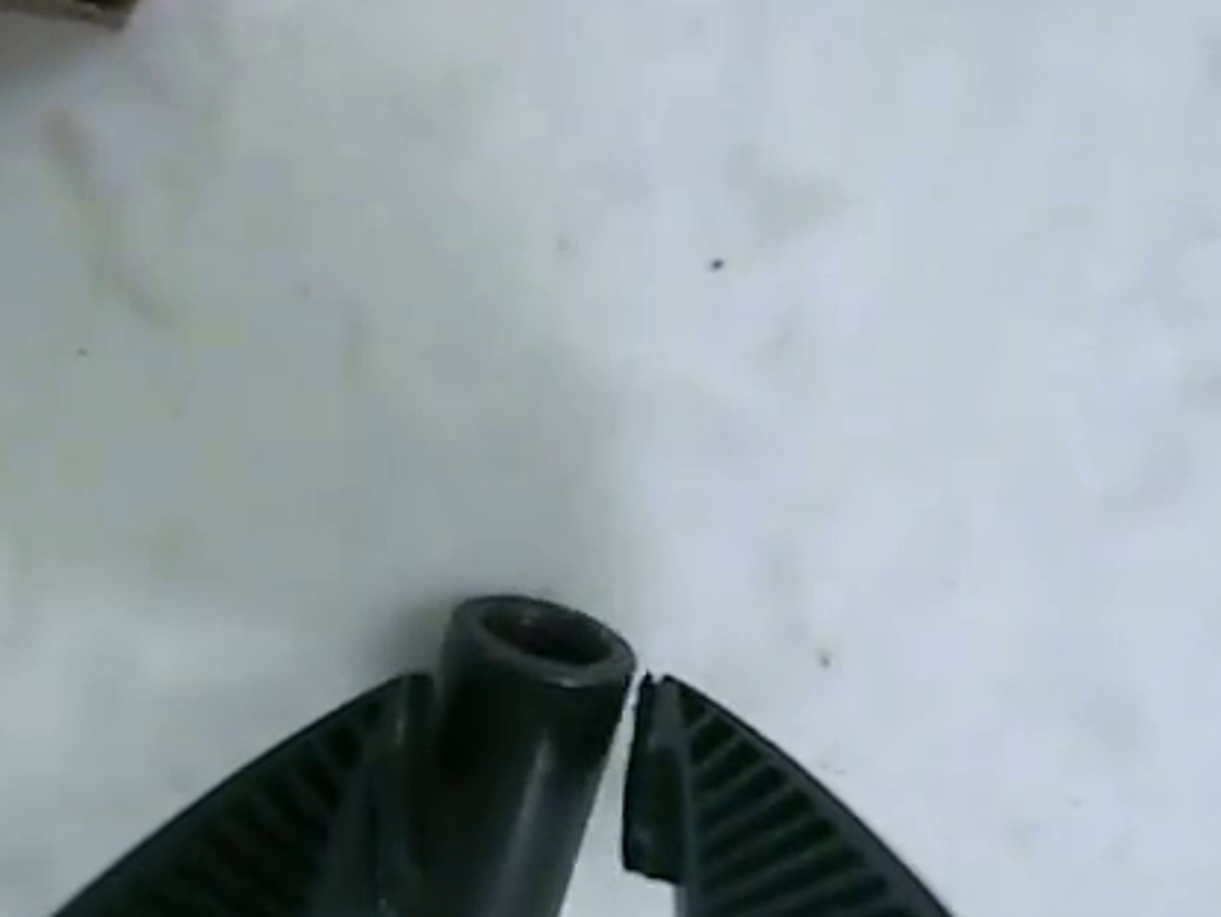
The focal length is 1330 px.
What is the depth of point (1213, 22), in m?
0.120
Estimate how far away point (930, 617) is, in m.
0.138
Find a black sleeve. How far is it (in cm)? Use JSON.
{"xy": [496, 844], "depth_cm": 12.1}
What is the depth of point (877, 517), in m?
0.135
